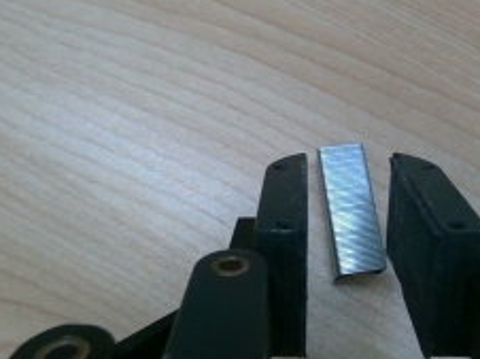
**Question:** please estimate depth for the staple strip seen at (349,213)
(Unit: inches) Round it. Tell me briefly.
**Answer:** The estimated depth of the staple strip seen at (349,213) from the camera is 4 in.

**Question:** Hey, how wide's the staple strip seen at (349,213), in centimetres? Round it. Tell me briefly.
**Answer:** The staple strip seen at (349,213) is roughly 1 cm across.

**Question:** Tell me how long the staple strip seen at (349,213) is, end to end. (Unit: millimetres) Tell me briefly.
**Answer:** Measured along its longest side, the staple strip seen at (349,213) is about 31 mm.

